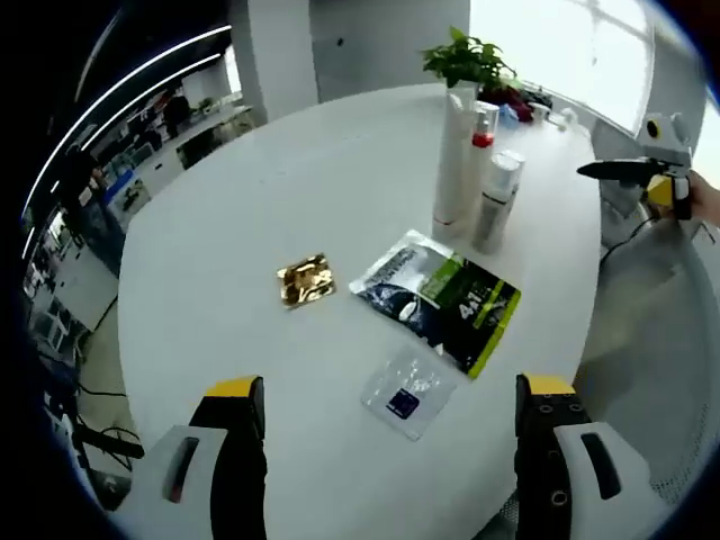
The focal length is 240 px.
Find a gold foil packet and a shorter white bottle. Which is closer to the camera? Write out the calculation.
Gold foil packet: at (306, 279), depth ~ 26.9 cm
Shorter white bottle: at (497, 199), depth ~ 21.4 cm
Depths: 21.4 < 26.9
Answer: shorter white bottle
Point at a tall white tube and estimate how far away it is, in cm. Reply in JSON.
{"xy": [453, 158], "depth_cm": 19.8}
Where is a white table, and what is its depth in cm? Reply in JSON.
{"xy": [225, 225], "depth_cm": 35.2}
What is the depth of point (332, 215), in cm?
33.8
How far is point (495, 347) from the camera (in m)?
0.209
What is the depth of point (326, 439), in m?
0.168
